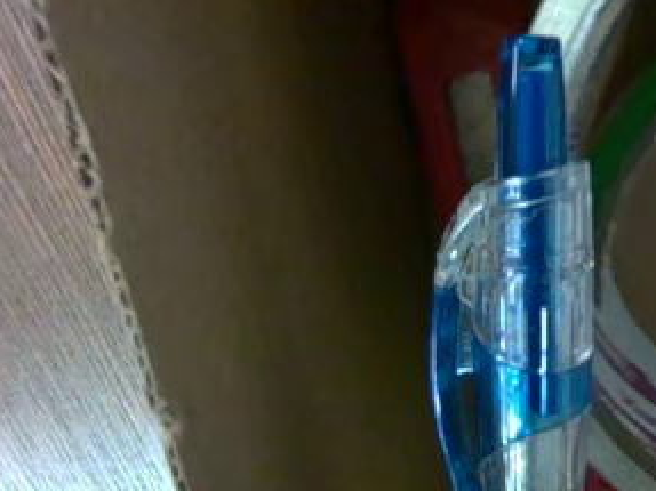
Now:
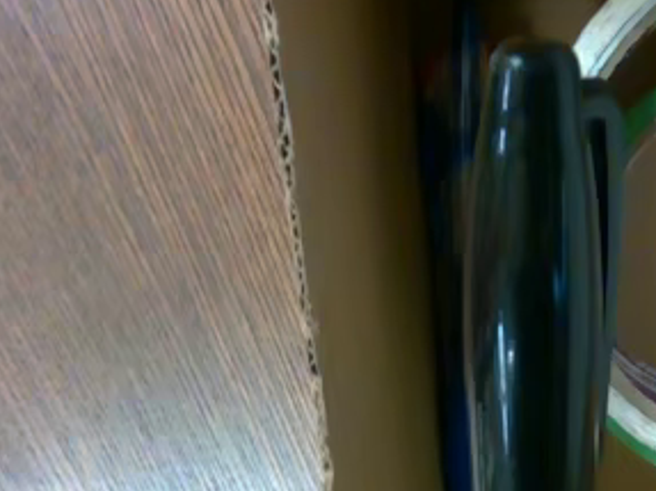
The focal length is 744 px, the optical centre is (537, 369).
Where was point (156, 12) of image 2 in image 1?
out of view
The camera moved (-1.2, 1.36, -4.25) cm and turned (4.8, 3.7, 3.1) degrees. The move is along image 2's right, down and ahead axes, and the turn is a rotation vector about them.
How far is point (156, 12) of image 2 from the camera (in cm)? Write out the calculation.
Same point in image 1: out of view, so can't triangulate
Estimated depth: about 17.9 cm
